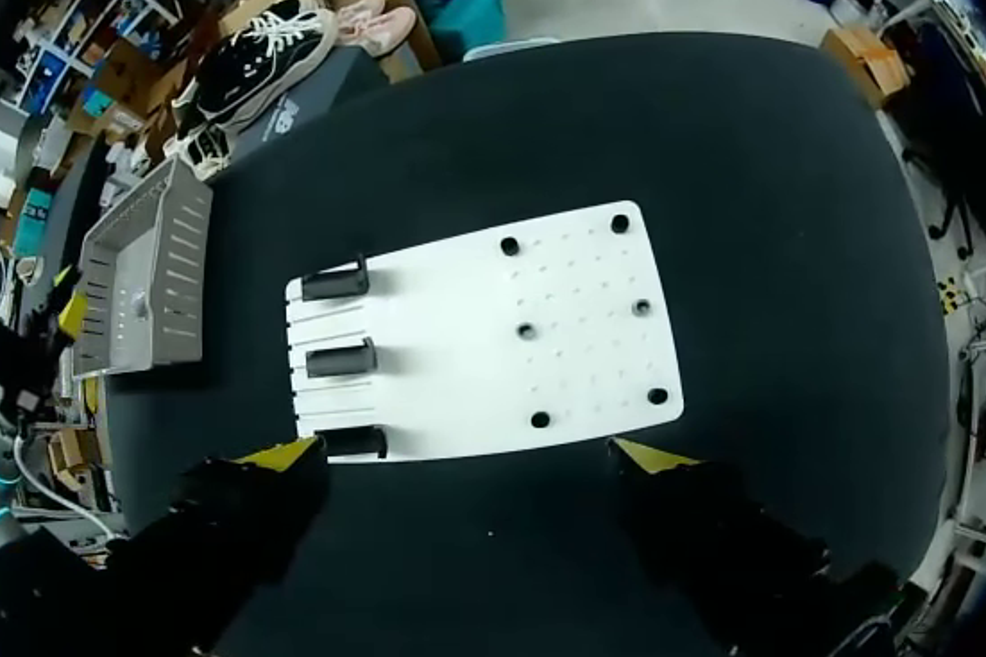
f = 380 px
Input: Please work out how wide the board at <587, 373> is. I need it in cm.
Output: Just about 15.8 centimeters.
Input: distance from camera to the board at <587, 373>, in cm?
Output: 24.0 centimeters or so.
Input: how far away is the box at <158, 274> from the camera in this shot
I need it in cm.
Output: It's roughly 29.0 centimeters from the lens.
